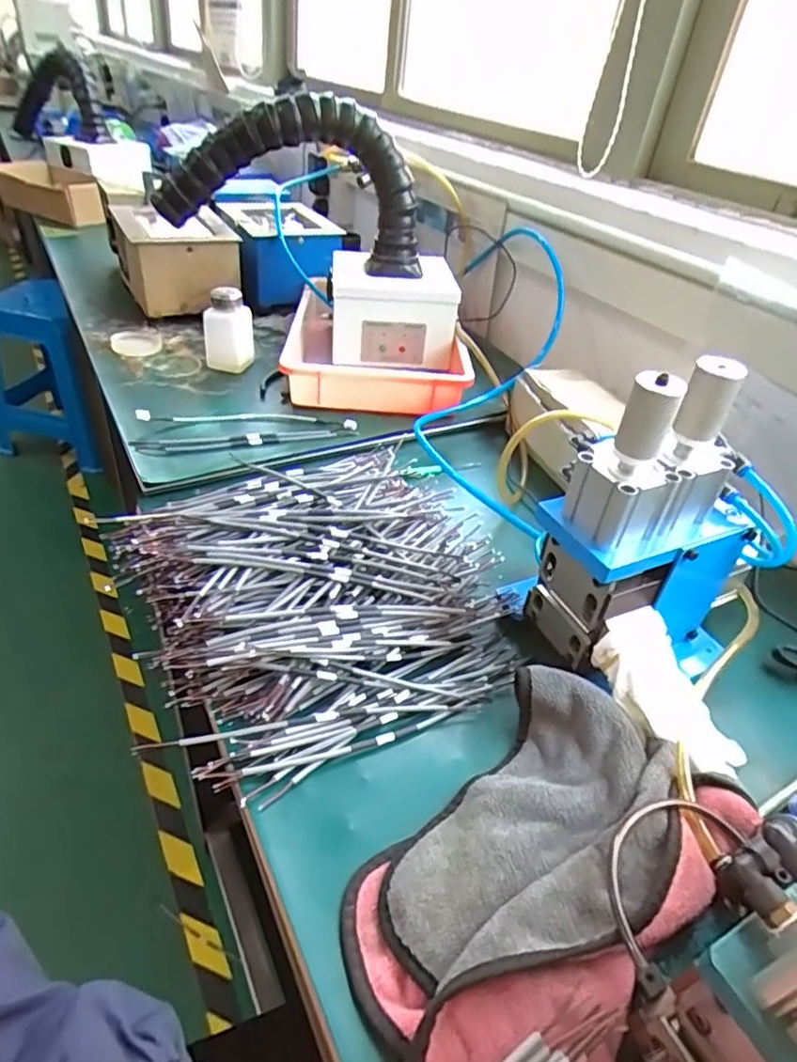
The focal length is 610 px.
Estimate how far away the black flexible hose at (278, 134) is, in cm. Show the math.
Endpoints: (150, 198), (420, 266)
Physical size ≈ 36.9 cm
Apparent size = √((420 - 150)² + (266 - 198)²) = 278 px
Depth = focal length × physical size / apparent size = 610 × 36.9 / 278 = 81.0 cm
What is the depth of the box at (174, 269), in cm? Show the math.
Endpoints: (118, 260), (240, 260)
Physical size ≈ 20.7 cm
Apparent size = 240 - 118 = 122 px
Depth = focal length × physical size / apparent size = 610 × 20.7 / 122 = 103.5 cm
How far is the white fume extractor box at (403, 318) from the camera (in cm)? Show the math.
Endpoints: (332, 301), (461, 301)
Physical size ≈ 19.7 cm
Apparent size = 461 - 332 = 129 px
Depth = focal length × physical size / apparent size = 610 × 19.7 / 129 = 93.2 cm
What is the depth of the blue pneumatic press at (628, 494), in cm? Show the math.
Endpoints: (708, 354), (708, 663)
Physical size ≈ 23.7 cm
Apparent size = 663 - 354 = 309 px
Depth = focal length × physical size / apparent size = 610 × 23.7 / 309 = 46.8 cm
